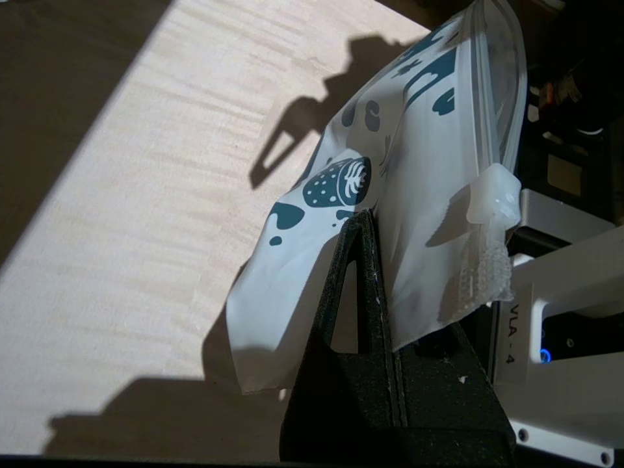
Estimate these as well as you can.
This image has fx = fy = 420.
the spot at 207,392 camera depth ... 8 in.
distance from camera to the spot at 92,299 ... 8 in.
distance camera to the spot at 161,363 ... 8 in.
measured depth of the spot at 240,46 ... 11 in.
the spot at 175,331 camera distance ... 8 in.
